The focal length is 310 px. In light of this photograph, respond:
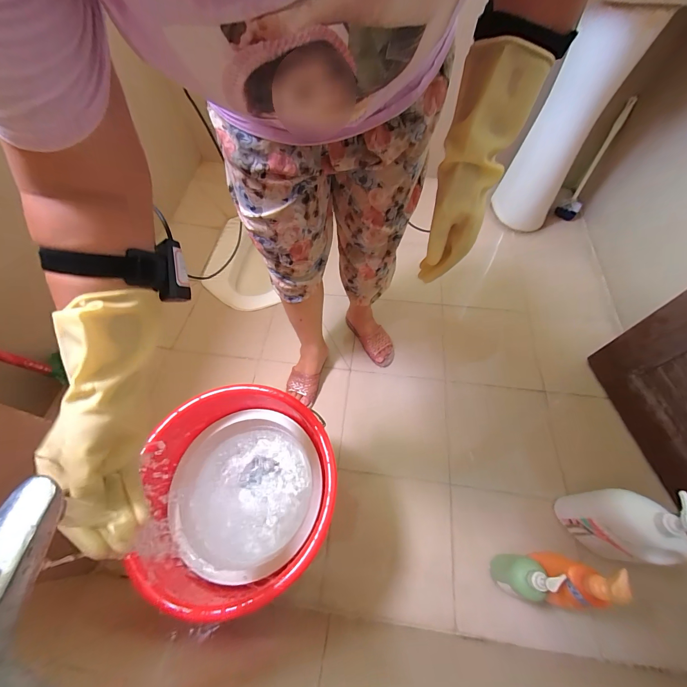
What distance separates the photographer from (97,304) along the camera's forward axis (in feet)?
0.92

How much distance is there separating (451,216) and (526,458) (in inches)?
31.47

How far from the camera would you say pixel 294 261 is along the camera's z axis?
0.64m

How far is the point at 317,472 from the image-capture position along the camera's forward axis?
0.59 m

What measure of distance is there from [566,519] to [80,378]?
977mm

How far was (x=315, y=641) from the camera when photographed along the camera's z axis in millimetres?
662

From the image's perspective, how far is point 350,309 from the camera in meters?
1.05

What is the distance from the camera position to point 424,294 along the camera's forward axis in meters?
1.16

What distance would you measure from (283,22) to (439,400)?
2.986 feet

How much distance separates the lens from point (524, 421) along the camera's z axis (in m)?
0.93

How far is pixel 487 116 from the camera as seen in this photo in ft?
1.07

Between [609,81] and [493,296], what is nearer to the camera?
[609,81]

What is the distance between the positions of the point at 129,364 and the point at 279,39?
298 mm

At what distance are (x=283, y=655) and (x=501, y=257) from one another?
4.694ft

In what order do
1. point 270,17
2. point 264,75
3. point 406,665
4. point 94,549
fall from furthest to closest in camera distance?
point 406,665 → point 94,549 → point 264,75 → point 270,17

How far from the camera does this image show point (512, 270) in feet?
4.12

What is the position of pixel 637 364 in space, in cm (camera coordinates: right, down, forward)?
(78.9, 5.5, 83.4)

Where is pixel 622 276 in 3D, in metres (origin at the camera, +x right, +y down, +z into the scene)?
(0.909, -0.217, 1.013)

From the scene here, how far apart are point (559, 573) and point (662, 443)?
1.679 ft

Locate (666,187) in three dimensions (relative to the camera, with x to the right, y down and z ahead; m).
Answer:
(0.965, -0.465, 0.931)

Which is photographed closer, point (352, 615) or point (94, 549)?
point (94, 549)

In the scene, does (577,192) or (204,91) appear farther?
(577,192)

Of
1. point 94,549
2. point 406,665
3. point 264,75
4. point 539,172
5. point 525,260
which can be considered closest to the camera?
point 264,75
